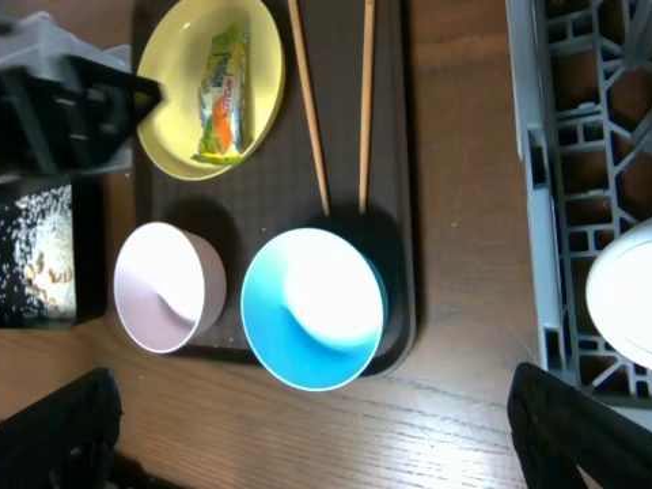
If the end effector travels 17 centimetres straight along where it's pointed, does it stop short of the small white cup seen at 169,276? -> yes
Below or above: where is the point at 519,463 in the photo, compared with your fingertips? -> The point at 519,463 appears below the fingertips in the photo.
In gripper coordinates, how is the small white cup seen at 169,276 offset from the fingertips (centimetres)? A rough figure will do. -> The fingertips will meet the small white cup seen at 169,276 after a gripper-frame move of 14 centimetres to the left, 15 centimetres down and 32 centimetres forward.
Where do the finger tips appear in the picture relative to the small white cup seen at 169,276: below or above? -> In the picture, the finger tips are below the small white cup seen at 169,276.
